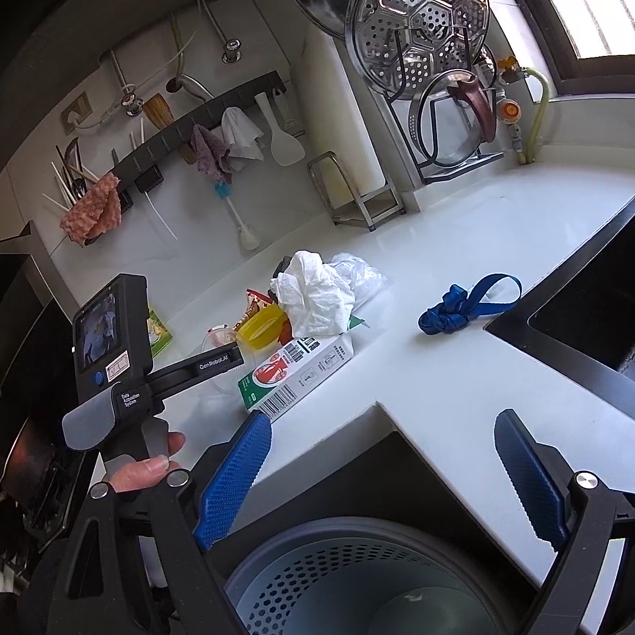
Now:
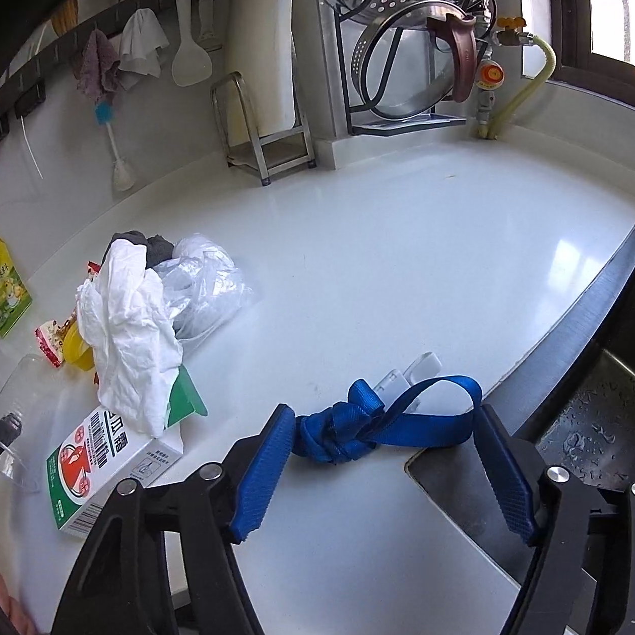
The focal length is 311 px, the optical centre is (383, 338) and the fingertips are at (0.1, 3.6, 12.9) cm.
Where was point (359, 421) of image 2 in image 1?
[456, 298]
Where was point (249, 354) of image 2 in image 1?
[390, 306]
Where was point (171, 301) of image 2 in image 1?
[341, 278]
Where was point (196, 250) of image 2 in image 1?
[347, 258]
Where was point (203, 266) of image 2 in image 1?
[356, 264]
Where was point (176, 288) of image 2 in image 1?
[341, 275]
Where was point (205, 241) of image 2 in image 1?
[350, 255]
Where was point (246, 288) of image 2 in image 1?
[382, 276]
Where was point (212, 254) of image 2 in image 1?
[358, 260]
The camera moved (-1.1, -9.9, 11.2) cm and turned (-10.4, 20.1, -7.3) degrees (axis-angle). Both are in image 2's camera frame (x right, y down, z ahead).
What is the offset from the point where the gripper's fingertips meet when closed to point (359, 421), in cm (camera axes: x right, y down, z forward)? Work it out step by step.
Same point in image 1: (456, 298)
Lens distortion: small
With the camera's turn undone = (456, 298) rotated by (10.4, -20.1, 7.3) degrees = (354, 243)
Parallax in y = 243 − 421 = -178 px
Pixels from centre = 243 − 338 = -95 px
Depth = (focal length × move down − pixels from centre × move ahead) ÷ parallax = (311 × (-9.9) − (-95) × 11.2) ÷ (-178) = (-3078.9 − (-1064)) ÷ (-178) = -2014.9 ÷ (-178) = 11.3 cm
Right of the camera = (x − centre x) × depth ÷ focal length = (359 − 383) × 11.3 ÷ 311 = -0.9 cm
Down from the camera = (y − centre y) × depth ÷ focal length = (421 − 338) × 11.3 ÷ 311 = 3.0 cm
Offset = (right, down, depth) − fingertips = (-0.9, 3.0, 11.3) − (0.1, 3.6, 12.9) = (-1.0, -0.6, -1.6) cm
Is that point where the fingertips would close? yes
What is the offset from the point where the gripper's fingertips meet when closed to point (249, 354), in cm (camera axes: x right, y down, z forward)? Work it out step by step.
Same point in image 1: (390, 306)
Lens distortion: small
With the camera's turn undone = (390, 306) rotated by (10.4, -20.1, 7.3) degrees = (284, 237)
Parallax in y = 237 − 354 = -117 px
Pixels from centre = 237 − 338 = -101 px
Depth = (focal length × move down − pixels from centre × move ahead) ÷ parallax = (311 × (-9.9) − (-101) × 11.2) ÷ (-117) = (-3078.9 − (-1131.2)) ÷ (-117) = -1947.7 ÷ (-117) = 16.6 cm
Right of the camera ≈ -7.7 cm
Down from the camera ≈ 0.9 cm
Offset = (right, down, depth) − fingertips = (-7.7, 0.9, 16.6) − (0.1, 3.6, 12.9) = (-7.8, -2.7, 3.7) cm
Is that point where the fingertips would close? no
